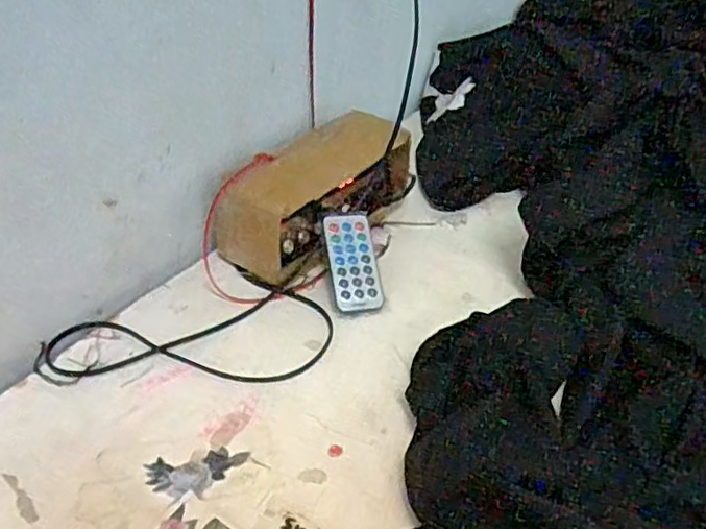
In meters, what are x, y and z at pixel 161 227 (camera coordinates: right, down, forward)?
(-0.154, -0.029, 0.537)

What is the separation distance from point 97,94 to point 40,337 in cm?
17.6

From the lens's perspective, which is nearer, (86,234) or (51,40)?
(51,40)

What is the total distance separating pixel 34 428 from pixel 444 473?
266 millimetres

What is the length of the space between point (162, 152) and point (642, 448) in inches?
15.89

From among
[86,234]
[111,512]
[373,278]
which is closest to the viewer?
[111,512]

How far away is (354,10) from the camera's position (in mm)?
637

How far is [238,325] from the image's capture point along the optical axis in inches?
20.36

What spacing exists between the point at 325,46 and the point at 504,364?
1.110 ft

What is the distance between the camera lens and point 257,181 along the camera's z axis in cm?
53.5

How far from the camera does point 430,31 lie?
0.78m

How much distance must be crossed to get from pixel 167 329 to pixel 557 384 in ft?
0.95

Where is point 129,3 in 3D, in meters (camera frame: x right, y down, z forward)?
(-0.150, -0.176, 0.449)

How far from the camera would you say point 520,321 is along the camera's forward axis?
1.608ft

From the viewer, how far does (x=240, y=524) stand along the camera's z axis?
0.39 m

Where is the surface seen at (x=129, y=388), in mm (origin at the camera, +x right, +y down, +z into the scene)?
(-154, 86, 462)

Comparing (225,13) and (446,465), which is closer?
(446,465)

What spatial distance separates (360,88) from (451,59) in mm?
145

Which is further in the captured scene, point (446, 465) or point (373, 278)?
point (373, 278)

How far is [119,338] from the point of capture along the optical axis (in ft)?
1.63

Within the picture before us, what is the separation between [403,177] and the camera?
62.3 cm

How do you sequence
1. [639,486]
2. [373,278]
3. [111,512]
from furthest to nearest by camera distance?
[373,278], [639,486], [111,512]

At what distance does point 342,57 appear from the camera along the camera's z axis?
0.64 m
